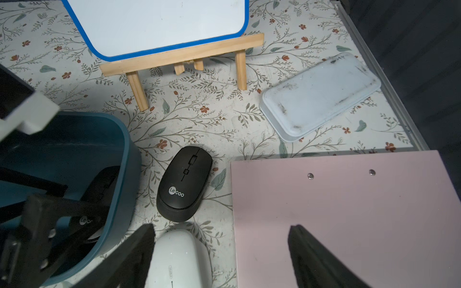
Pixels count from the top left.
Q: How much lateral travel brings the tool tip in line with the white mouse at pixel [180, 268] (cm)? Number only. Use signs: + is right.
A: -4.8
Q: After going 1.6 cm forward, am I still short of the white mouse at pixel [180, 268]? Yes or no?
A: yes
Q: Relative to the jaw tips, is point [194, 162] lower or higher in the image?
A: higher
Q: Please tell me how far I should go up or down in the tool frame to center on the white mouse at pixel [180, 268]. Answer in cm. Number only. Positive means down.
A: 10.4
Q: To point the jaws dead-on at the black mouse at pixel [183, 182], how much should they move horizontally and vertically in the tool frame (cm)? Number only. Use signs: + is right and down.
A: (-5.4, 5.0)
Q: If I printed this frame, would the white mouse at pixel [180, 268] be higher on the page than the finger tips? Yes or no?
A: no
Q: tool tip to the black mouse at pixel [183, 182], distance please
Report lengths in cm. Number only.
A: 12.6
